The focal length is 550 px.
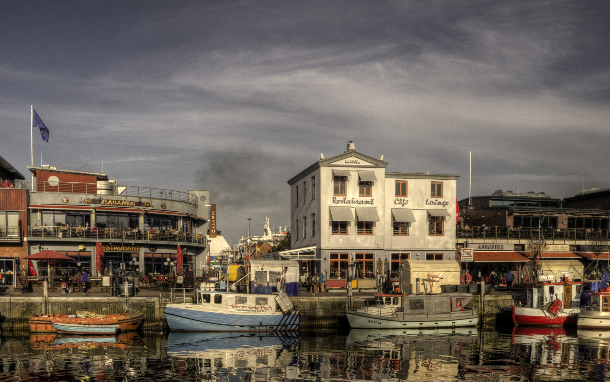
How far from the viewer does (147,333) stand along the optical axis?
114ft

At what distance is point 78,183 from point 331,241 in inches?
962

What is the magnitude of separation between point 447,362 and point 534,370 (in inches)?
156

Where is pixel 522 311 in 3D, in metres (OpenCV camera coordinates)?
(15.39, 8.54, 38.78)

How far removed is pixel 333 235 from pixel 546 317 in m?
18.3

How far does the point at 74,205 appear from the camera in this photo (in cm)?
4931

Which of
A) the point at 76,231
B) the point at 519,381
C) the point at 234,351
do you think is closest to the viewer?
the point at 519,381

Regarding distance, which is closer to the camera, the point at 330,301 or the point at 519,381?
the point at 519,381

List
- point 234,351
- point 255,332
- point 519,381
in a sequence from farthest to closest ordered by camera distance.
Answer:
1. point 255,332
2. point 234,351
3. point 519,381

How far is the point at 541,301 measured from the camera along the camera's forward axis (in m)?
39.4

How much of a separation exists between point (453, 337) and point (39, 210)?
36.8 meters

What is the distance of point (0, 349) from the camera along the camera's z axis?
95.4 feet

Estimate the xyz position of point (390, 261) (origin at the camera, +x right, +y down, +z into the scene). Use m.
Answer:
(7.71, 6.40, 49.38)

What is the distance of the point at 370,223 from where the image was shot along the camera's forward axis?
49.5m

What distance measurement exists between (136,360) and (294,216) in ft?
106

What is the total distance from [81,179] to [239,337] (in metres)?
28.8

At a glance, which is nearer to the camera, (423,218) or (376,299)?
(376,299)

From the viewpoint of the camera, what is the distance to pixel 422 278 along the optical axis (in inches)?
1554

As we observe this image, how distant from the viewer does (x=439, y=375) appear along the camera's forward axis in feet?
80.2

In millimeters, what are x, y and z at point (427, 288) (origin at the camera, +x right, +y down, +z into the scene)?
(8858, 7023, 39406)

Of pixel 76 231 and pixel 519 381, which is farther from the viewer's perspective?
pixel 76 231

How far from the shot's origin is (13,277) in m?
45.5

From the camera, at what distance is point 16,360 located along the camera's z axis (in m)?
26.1
